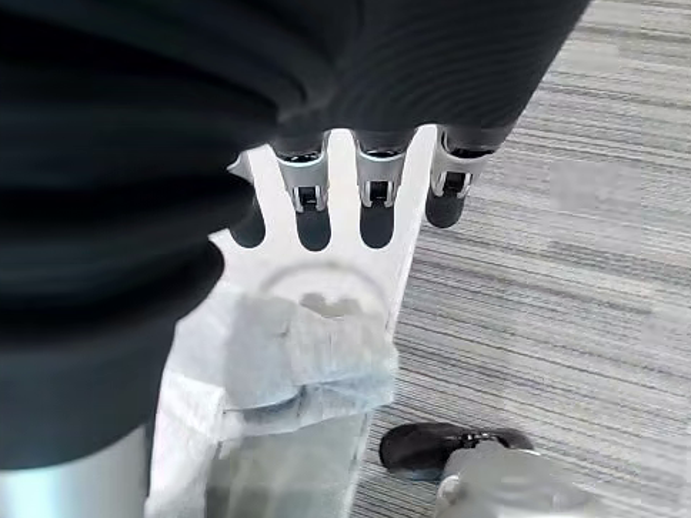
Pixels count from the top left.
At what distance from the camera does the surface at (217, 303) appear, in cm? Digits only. 23.0
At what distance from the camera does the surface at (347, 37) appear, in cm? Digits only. 6.5
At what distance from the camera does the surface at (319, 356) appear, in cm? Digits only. 21.9
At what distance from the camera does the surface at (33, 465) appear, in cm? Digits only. 6.1
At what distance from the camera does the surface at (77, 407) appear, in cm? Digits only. 5.8
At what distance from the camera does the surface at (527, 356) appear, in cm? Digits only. 61.1
